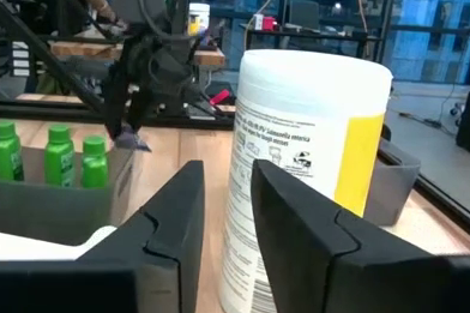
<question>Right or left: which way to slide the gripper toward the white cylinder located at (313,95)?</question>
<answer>right</answer>
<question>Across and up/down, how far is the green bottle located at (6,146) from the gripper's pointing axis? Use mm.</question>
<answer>220 mm to the left, then 125 mm down</answer>
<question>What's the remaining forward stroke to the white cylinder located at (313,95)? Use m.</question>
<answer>0.138 m</answer>
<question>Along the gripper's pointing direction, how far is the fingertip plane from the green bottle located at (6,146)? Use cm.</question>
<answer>29.0 cm</answer>
